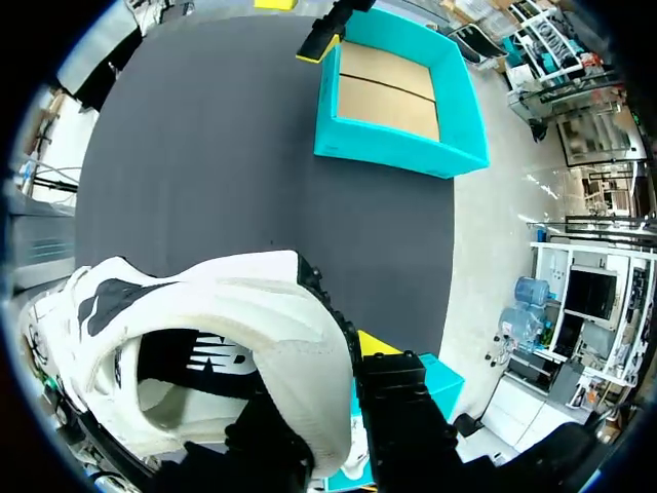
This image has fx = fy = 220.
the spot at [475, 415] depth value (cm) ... 185.3
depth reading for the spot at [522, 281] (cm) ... 167.9
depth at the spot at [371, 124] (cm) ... 24.3
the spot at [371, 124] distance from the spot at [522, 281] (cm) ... 238.9
